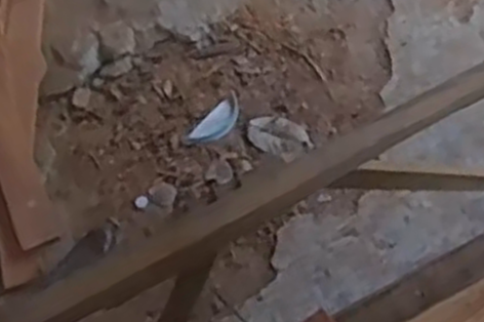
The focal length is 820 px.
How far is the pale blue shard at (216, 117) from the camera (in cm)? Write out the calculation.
Opposite edges: (186, 144), (236, 95)
Physical size ≈ 15.4 cm
Size in pixels = √((236 - 186)² + (144 - 95)²) = 70 px
Distance = focal length · physical size / size in pixels = 820 · 15.4 / 70 = 180.4 cm
